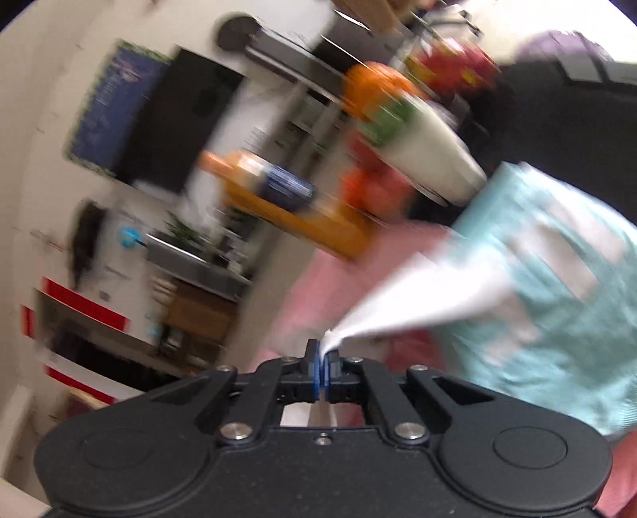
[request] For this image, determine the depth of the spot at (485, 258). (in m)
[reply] Around 0.23 m.
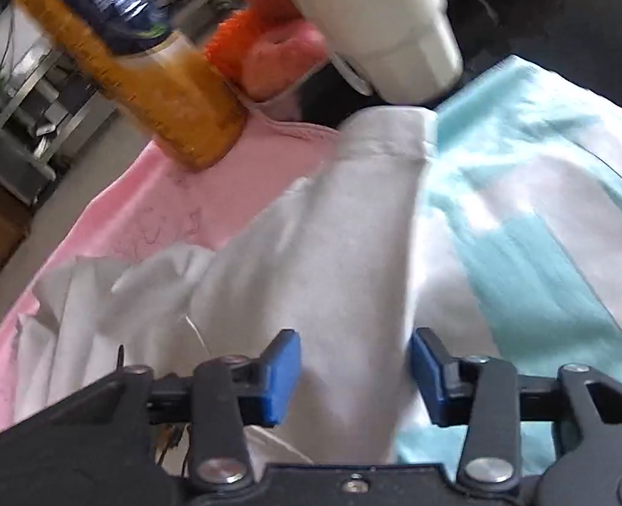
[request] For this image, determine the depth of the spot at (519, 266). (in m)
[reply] Around 0.14 m.
